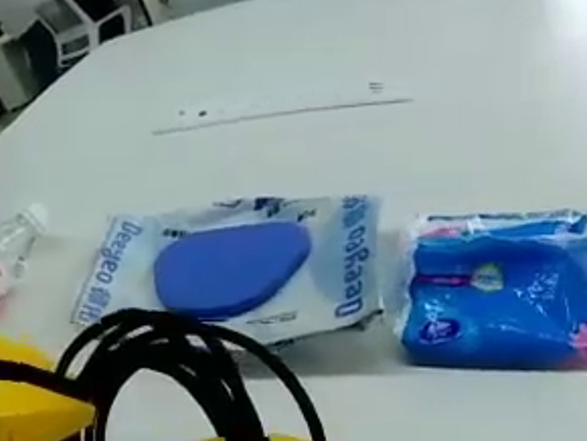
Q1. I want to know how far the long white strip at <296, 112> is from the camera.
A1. Around 43.7 centimeters

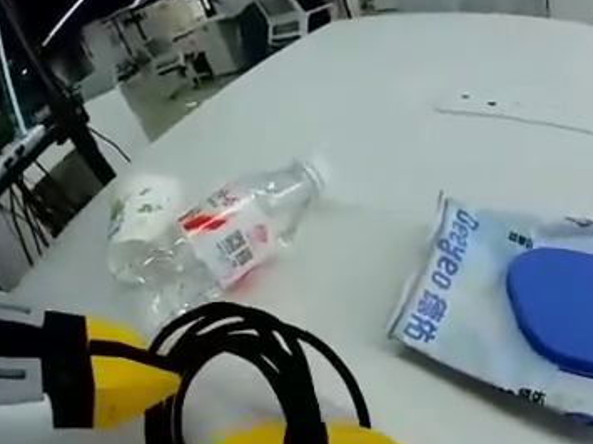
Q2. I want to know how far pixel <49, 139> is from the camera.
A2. Around 49.1 centimeters

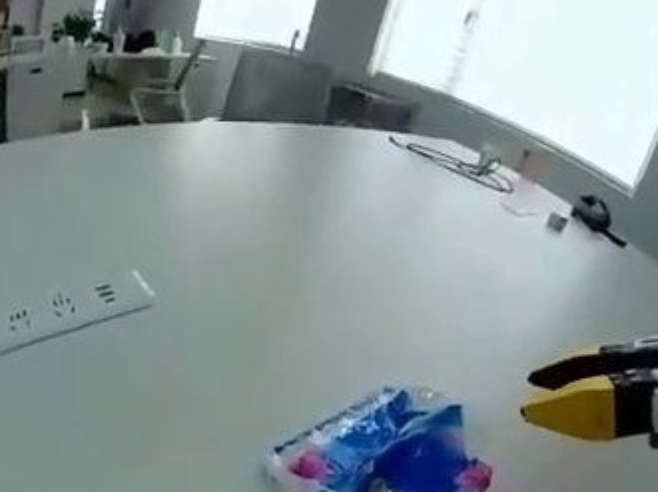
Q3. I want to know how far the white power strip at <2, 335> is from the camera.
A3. Around 25.7 centimeters

